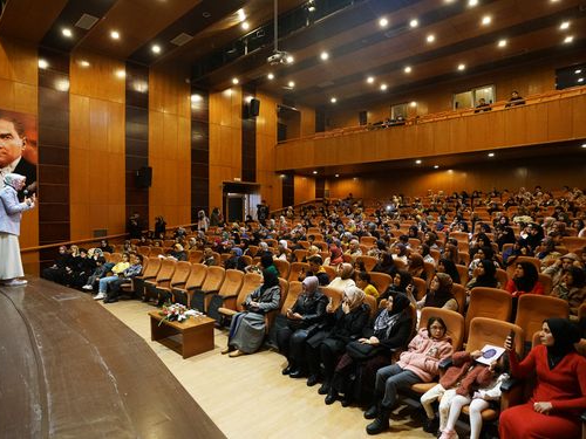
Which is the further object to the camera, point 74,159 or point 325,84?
point 325,84

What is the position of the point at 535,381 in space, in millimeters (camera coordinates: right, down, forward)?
(1619, 1083, 2470)

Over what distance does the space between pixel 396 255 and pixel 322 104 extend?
1295cm

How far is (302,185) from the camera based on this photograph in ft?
54.9

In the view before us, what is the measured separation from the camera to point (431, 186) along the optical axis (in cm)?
1449

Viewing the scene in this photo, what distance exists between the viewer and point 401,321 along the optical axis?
10.4 feet

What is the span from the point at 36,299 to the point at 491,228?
7897 mm

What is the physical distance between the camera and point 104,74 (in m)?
10.6

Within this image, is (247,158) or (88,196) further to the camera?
(247,158)

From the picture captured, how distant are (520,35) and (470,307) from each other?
34.2 ft

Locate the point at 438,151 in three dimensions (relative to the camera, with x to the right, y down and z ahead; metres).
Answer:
(4.65, -2.17, 11.71)

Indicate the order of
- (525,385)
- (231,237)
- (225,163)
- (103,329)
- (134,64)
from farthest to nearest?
(225,163) > (134,64) > (231,237) > (525,385) > (103,329)

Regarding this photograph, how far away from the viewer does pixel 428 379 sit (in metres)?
2.78

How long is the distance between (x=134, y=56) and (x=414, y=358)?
11.5 metres

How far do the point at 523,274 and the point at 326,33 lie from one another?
8.03 m

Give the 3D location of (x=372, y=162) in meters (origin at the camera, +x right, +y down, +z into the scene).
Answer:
(2.85, -2.08, 13.24)

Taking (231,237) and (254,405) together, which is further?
(231,237)

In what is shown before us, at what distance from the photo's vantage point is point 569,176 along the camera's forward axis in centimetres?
1175

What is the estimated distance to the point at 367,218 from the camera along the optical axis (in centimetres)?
1151

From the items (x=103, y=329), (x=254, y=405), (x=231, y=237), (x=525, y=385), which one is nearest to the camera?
(x=103, y=329)

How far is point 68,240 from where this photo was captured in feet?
32.3

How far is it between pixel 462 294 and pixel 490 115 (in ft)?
29.5

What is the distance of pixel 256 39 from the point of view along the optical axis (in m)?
10.1
